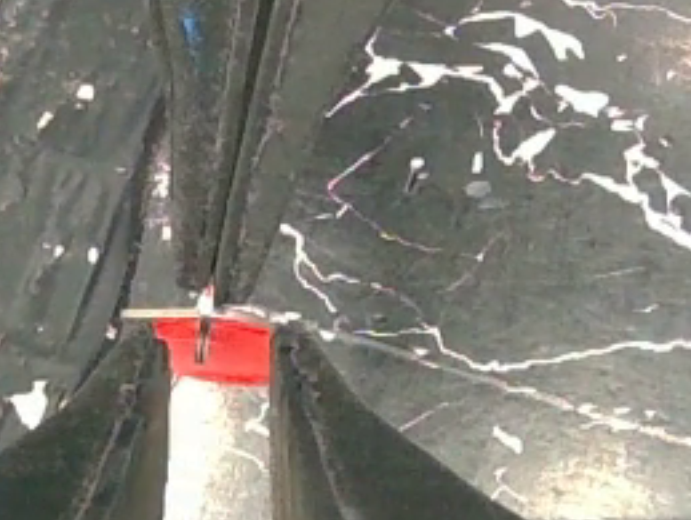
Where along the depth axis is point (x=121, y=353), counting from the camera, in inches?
I'd estimate 5.0 in.
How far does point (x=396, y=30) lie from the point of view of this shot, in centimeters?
Roughly 31.6 cm.
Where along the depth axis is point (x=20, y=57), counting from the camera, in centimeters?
Approximately 32.0 cm.
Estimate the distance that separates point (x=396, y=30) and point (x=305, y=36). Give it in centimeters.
I'd say 19.5 cm.
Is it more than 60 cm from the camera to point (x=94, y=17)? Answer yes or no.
No
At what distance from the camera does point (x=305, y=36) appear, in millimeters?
Roughly 126 mm.
